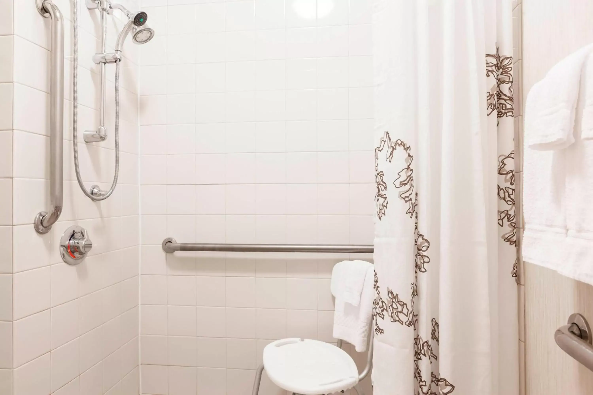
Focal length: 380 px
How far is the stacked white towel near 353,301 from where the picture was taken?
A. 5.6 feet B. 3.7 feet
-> A
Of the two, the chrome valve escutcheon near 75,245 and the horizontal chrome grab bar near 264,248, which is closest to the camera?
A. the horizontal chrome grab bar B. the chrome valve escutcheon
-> B
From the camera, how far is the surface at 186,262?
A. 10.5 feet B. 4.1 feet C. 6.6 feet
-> C
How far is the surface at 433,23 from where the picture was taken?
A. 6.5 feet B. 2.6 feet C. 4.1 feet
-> C
